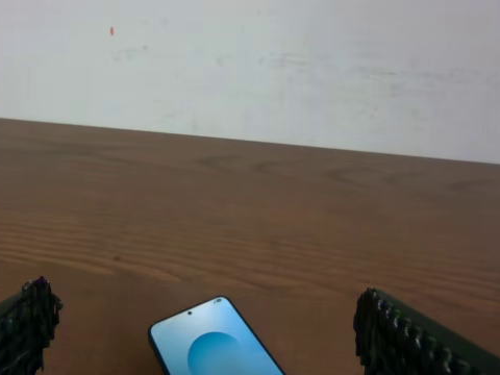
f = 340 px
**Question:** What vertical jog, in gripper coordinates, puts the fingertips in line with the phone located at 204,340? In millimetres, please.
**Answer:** down 148 mm

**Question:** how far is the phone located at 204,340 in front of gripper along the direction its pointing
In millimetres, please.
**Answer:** 112 mm

